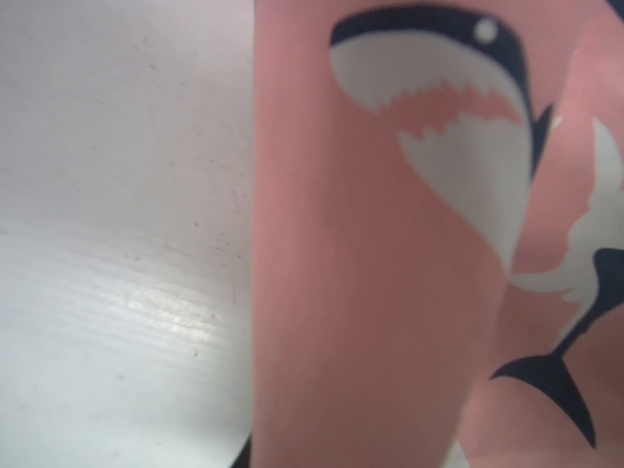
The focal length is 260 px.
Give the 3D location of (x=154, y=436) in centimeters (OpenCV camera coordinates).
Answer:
(-6.2, 7.4, 10.5)

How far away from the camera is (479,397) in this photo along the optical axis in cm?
12.0

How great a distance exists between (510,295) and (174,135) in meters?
0.157

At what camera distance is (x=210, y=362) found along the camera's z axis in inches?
4.19

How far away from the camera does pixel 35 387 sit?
9.8cm

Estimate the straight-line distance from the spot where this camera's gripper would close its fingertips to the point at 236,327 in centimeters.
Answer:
3.9

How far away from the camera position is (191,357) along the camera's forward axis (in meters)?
0.105

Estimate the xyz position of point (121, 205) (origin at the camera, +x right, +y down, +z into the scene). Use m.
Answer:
(-0.070, -0.010, 0.099)

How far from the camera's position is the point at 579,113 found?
0.364 ft

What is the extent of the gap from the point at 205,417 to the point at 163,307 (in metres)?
0.045

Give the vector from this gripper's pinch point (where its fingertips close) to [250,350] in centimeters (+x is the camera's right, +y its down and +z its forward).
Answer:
(-2.8, -0.6, 1.3)

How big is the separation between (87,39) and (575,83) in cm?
19.4

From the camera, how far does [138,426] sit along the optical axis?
10.4 cm

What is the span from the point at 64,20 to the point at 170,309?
0.334ft

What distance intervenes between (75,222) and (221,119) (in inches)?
2.49

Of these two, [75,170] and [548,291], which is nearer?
[75,170]

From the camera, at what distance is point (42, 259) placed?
0.096m

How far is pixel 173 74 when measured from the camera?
9.9cm

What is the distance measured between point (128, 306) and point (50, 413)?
4.5 centimetres

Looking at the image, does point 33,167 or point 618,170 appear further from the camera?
point 618,170

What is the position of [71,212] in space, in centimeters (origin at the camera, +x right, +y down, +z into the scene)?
(-8.6, -0.7, 9.7)

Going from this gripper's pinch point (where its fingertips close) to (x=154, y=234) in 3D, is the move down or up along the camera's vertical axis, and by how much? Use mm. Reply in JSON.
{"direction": "up", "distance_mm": 50}

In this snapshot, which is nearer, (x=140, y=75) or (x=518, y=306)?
(x=140, y=75)

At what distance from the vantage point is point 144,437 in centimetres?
10.5

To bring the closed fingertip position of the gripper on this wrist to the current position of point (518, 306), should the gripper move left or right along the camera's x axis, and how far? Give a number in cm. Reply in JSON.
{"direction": "right", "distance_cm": 9.3}
